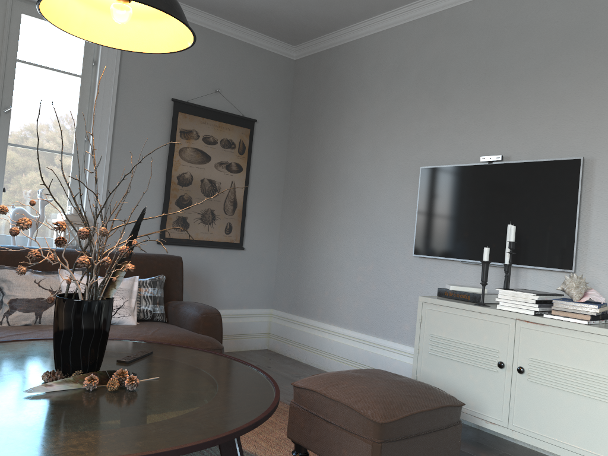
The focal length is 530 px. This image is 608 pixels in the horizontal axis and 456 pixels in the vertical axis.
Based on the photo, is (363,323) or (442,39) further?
(363,323)

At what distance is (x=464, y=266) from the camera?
130 inches

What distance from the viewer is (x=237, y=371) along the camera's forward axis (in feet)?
6.54

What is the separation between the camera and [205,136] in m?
4.26

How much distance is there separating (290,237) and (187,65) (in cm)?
167

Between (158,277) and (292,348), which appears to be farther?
(292,348)

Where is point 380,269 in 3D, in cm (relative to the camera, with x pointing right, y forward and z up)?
(55, 383, -32)

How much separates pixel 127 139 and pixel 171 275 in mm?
1139

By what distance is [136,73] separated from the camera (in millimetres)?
3931

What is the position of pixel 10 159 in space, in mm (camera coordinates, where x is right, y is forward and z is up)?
(-1934, 3468, 429)

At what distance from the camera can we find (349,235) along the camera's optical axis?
411 centimetres

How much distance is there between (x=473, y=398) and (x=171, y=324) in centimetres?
182

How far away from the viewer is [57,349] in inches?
65.7

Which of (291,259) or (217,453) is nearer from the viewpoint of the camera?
(217,453)

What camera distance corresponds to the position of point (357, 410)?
6.44 ft

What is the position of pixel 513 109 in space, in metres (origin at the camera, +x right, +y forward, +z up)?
(1.25, 3.13, 0.68)

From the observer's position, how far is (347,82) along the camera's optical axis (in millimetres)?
4278

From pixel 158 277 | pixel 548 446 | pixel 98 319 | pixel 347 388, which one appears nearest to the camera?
pixel 98 319

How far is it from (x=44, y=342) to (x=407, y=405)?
1.50 meters

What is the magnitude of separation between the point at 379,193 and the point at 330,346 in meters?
1.24

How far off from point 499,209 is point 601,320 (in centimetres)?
93

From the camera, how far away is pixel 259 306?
15.4 feet

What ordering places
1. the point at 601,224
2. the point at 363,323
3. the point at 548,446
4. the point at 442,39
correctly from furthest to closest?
the point at 363,323, the point at 442,39, the point at 601,224, the point at 548,446
